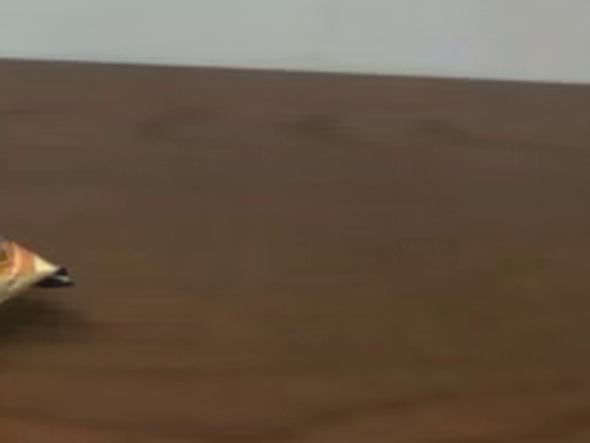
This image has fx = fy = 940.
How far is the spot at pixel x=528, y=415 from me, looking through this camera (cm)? 36.7
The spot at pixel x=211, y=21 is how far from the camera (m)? 0.594
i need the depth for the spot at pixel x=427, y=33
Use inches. 24.4
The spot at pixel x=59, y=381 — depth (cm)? 34.3
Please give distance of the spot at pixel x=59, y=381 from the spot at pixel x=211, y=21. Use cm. 31.5
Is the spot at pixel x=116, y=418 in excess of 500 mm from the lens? no
